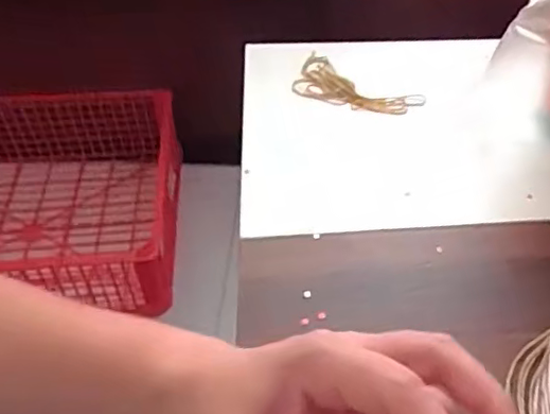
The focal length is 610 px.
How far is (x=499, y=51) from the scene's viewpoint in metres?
0.53

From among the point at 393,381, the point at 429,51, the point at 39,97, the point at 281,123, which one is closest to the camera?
the point at 393,381

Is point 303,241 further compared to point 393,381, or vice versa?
point 303,241

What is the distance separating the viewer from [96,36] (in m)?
0.95

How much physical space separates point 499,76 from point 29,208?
2.696ft

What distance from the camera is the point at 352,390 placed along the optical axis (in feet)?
0.75

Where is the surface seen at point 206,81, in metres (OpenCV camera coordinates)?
(-0.106, -0.201, 0.977)

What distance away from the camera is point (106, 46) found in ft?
3.14

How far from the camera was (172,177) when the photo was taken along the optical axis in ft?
3.48

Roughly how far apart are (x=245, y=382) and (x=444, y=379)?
81 mm

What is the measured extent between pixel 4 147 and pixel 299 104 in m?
0.69

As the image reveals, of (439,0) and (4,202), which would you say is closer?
(439,0)

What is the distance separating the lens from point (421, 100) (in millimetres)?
593

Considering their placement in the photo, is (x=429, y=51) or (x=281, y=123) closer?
(x=281, y=123)

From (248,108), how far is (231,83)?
0.36 m

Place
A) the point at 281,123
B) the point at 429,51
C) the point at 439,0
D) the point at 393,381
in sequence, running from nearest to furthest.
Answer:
the point at 393,381
the point at 281,123
the point at 429,51
the point at 439,0

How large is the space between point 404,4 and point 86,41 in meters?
0.49

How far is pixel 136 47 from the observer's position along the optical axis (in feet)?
3.14

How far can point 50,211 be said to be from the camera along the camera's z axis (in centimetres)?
107.0

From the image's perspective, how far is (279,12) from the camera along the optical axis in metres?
0.87

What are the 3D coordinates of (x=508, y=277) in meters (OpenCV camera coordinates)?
(0.178, 0.054, 0.450)

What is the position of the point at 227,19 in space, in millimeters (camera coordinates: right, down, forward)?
(-68, -277, 898)

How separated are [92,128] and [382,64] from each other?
0.58 meters
